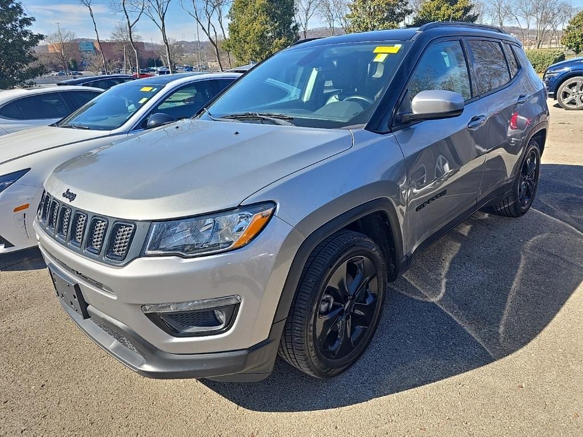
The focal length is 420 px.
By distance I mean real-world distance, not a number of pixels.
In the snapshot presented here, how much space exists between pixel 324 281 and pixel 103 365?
1488mm

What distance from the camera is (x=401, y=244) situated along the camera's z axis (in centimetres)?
253

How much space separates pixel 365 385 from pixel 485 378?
646 millimetres

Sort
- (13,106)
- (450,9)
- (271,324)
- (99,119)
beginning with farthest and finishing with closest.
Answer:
(450,9) > (13,106) > (99,119) > (271,324)

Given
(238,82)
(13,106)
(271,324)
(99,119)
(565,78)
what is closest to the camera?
(271,324)

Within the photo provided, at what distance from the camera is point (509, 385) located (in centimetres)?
221

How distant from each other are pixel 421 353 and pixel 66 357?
2143 millimetres

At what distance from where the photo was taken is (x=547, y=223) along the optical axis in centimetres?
427

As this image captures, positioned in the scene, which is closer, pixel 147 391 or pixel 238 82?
pixel 147 391

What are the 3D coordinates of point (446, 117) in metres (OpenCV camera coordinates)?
(0.90, -0.59, 2.45)

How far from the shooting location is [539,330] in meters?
2.65

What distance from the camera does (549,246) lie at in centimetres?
376

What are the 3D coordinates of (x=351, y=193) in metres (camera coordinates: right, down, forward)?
(0.30, -0.12, 2.08)

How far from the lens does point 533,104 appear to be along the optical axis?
13.6ft

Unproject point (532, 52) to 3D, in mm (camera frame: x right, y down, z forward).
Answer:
(16289, -11277, 28656)

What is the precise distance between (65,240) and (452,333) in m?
2.27

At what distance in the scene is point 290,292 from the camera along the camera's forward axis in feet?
6.10

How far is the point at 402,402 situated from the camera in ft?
7.03

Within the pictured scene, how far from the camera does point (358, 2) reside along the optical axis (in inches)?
1147

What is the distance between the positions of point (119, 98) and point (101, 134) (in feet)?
3.25

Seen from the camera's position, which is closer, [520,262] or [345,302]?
[345,302]

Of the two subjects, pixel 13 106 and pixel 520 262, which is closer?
pixel 520 262

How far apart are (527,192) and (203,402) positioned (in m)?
3.92
